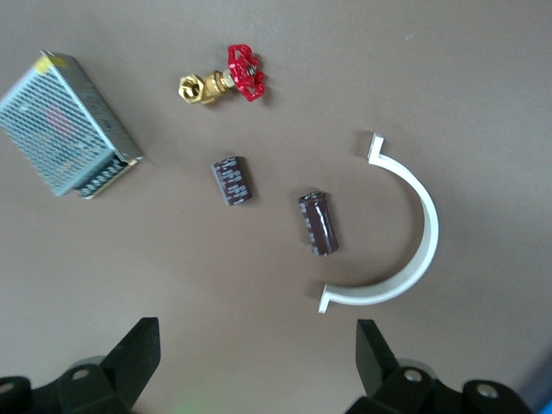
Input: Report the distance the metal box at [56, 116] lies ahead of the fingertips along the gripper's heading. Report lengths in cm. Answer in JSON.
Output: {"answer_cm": 19.6}
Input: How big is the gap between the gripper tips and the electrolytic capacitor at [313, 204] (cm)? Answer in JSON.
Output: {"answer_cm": 19.3}
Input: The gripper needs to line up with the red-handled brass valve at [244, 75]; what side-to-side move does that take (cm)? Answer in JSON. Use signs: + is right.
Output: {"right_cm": -2.0}
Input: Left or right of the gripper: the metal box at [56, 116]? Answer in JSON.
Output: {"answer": "left"}
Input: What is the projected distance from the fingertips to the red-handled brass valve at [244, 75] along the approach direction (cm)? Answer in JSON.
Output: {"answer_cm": 14.2}
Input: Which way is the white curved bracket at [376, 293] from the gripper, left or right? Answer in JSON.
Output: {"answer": "right"}
